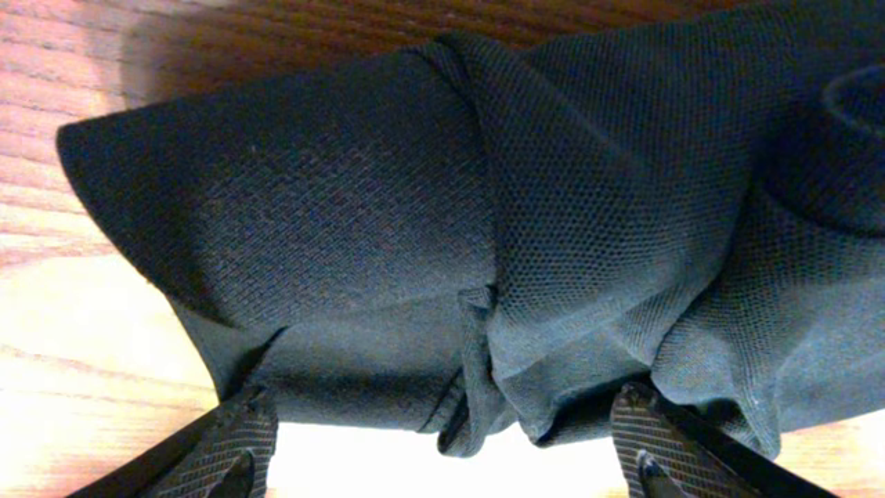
How far above or below the gripper's pointing line is the black fabric at (520, 228) in the wrist camera image? Report lengths in cm. -> 4.6 cm up.
Which direction, left or right, aligns the end effector with the black fabric at (520, 228)? -> Right.
